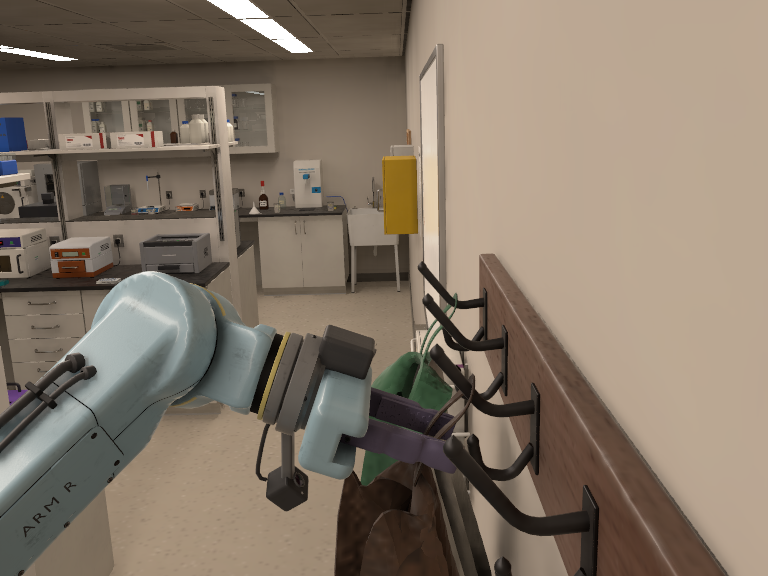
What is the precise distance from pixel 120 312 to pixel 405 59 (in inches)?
288.13

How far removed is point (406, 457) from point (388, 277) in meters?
8.07

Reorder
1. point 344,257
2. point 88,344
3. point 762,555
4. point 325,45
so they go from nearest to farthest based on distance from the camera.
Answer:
point 762,555
point 88,344
point 325,45
point 344,257

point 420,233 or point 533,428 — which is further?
point 420,233

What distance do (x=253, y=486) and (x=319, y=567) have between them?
2.733ft

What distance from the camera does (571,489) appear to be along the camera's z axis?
1.275 ft

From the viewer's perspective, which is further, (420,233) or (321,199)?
(321,199)

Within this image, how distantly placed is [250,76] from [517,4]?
7877mm

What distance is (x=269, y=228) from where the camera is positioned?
777.6 cm

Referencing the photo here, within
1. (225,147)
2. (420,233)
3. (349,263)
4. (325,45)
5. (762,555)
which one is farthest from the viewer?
(349,263)

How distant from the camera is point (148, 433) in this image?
1.567ft

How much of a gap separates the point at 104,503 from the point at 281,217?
200.33 inches

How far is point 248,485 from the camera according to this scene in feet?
12.62

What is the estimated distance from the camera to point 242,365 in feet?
1.56

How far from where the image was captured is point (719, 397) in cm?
24.8

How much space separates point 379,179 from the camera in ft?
27.21

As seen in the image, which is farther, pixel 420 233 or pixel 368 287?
pixel 368 287

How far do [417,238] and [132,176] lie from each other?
16.678 feet

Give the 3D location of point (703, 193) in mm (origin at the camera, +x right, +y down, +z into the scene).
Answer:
(111, -33, 256)

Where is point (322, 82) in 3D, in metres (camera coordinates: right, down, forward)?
(-0.674, -2.252, 8.066)

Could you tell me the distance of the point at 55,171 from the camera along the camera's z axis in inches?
197.52

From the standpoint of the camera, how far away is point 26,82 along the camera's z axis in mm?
8118

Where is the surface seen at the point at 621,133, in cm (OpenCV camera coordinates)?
(11.2, -7.3, 34.8)
